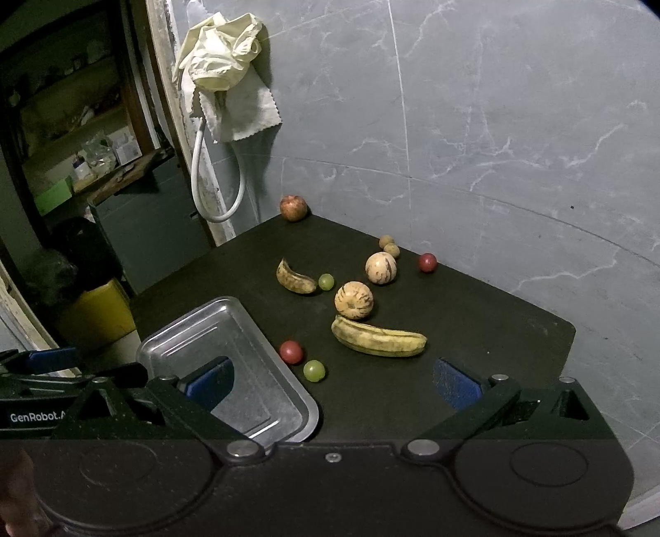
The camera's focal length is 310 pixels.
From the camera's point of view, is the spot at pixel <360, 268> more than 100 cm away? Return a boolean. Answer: False
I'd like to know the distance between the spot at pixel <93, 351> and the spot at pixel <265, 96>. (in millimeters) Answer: ~1794 mm
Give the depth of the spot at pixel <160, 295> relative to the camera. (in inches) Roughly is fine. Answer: ~22 in
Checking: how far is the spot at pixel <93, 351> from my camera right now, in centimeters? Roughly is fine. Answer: ~145 cm
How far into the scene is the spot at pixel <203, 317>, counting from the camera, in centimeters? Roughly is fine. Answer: ~49 cm
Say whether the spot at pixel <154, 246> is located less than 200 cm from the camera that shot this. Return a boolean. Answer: True
